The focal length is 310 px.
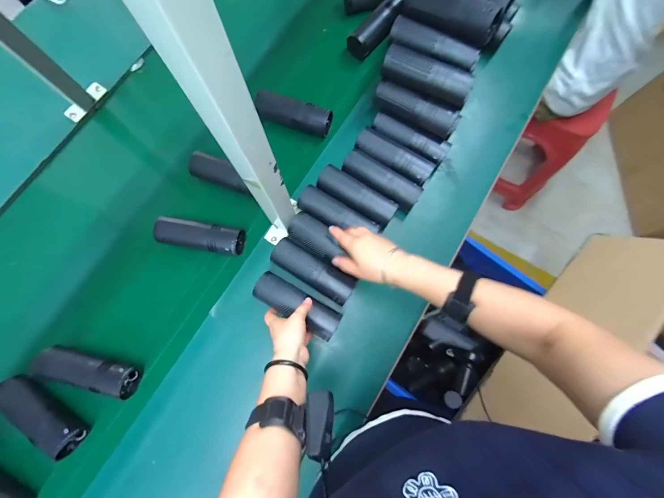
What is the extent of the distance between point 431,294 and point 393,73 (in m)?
0.413

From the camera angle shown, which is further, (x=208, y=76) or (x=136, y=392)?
(x=136, y=392)

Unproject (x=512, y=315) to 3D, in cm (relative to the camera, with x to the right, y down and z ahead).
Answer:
(22.5, 8.2, 38.0)

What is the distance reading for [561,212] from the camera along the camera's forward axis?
56.37 inches

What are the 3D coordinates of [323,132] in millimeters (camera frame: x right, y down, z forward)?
(-19, -247, 649)

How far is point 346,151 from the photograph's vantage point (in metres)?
0.643

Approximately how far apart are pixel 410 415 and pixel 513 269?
70.0 centimetres

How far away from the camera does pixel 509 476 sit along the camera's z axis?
20.9 centimetres

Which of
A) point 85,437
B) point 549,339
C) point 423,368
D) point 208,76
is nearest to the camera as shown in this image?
point 208,76

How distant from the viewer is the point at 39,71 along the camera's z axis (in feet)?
1.926

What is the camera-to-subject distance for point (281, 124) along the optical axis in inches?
25.79

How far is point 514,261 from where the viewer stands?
1.337 m

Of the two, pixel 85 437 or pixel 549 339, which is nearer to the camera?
pixel 549 339

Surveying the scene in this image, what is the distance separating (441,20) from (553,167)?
848 millimetres

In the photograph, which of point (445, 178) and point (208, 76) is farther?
point (445, 178)

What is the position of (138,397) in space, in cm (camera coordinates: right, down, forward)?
(-35.1, 26.8, 55.2)

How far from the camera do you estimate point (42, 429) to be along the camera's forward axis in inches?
20.18

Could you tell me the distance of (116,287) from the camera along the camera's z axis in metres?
0.732

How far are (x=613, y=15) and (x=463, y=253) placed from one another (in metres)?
0.695

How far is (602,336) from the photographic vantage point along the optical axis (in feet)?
1.054

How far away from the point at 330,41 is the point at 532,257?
1.229 m

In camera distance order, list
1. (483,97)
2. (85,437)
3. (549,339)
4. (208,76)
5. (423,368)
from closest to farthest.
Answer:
(208,76), (549,339), (85,437), (483,97), (423,368)

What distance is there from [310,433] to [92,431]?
459 mm
